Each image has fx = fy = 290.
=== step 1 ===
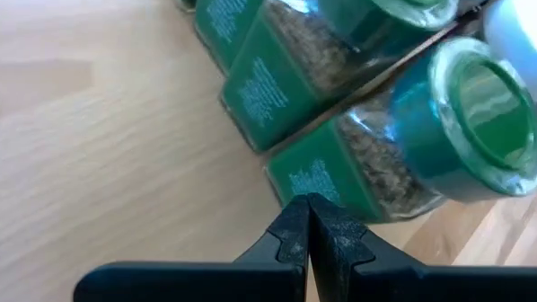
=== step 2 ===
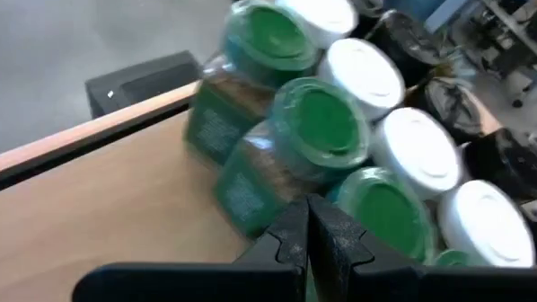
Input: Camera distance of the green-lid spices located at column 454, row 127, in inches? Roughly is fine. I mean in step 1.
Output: 3 in
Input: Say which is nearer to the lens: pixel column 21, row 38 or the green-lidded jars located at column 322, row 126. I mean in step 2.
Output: The green-lidded jars located at column 322, row 126
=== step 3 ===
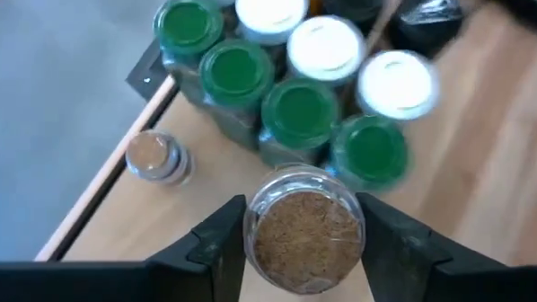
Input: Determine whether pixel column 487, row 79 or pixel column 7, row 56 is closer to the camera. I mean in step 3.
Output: Pixel column 487, row 79
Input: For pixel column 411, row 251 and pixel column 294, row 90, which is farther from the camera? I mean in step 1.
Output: Pixel column 411, row 251
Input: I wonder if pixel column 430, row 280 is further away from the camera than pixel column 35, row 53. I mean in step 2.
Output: Nope
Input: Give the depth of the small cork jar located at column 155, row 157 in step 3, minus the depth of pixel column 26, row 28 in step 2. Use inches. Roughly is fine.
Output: -35 in
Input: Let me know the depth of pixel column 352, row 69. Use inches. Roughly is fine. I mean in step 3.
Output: 6 in
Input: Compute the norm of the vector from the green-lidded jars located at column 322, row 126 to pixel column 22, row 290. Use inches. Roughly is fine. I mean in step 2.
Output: 6 in
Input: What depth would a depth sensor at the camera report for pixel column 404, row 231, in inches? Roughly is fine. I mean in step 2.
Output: 4 in
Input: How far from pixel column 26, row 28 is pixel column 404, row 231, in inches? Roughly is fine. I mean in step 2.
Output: 58 in
